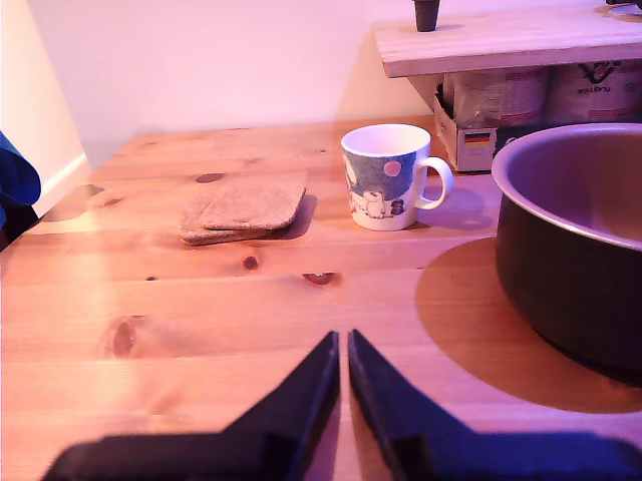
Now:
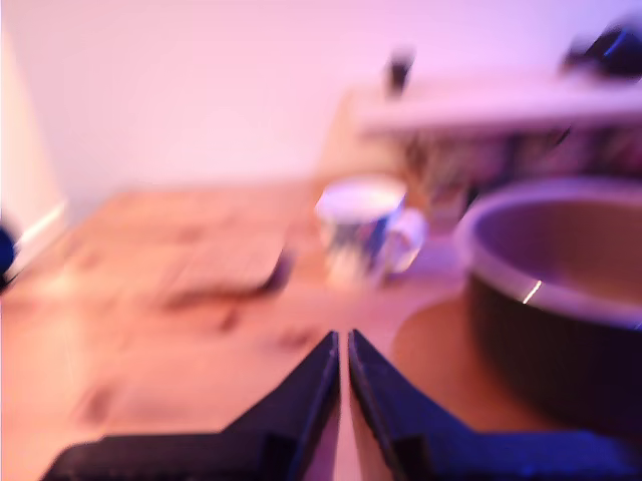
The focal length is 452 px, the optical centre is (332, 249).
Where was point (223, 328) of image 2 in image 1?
[245, 266]
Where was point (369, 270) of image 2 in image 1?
[395, 211]
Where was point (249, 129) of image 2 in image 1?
[269, 68]
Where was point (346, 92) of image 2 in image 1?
[372, 27]
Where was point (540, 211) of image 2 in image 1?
[583, 147]
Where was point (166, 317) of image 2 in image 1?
[187, 256]
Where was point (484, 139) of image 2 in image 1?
[521, 74]
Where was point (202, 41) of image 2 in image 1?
out of view
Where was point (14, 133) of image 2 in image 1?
[30, 72]
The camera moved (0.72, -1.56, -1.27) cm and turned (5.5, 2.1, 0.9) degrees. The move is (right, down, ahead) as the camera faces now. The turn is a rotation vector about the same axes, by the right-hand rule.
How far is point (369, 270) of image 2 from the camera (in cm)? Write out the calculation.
Match in image 1: (395, 211)
Lens distortion: small
With the camera's turn undone = (395, 211) rotated by (-5.5, -2.1, -0.9) degrees = (378, 254)
Parallax in y = 254 - 270 = -16 px
Pixels from centre = 254 - 249 = 5 px
Depth = (focal length * move down - pixels from centre * move ahead) / parallax = (452 * (-1.56) - 5 * (-1.27)) / (-16) = (-705.12 - (-6.35)) / (-16) = -698.77 / (-16) = 43.7 cm
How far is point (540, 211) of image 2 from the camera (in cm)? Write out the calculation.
Match in image 1: (583, 147)
Lens distortion: small
With the camera's turn undone = (583, 147) rotated by (-5.5, -2.1, -0.9) degrees = (557, 190)
Parallax in y = 190 - 211 = -21 px
Pixels from centre = 190 - 249 = -59 px
Depth = (focal length * move down - pixels from centre * move ahead) / parallax = (452 * (-1.56) - (-59) * (-1.27)) / (-21) = (-705.12 - 74.93) / (-21) = -780.05 / (-21) = 37.1 cm
